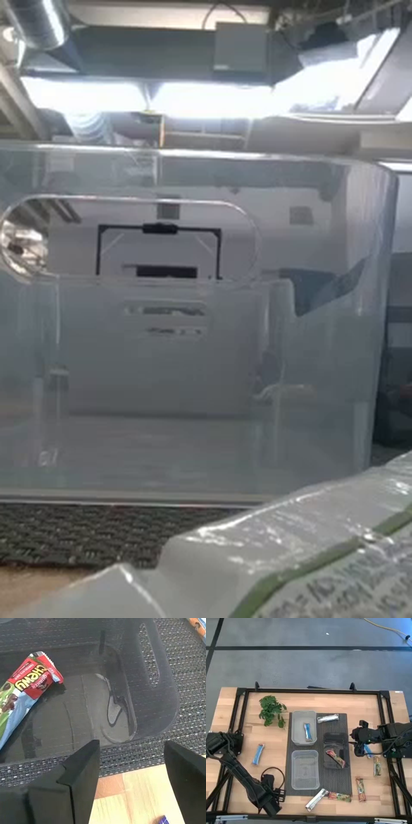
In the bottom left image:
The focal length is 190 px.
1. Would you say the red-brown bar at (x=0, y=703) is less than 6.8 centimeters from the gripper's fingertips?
No
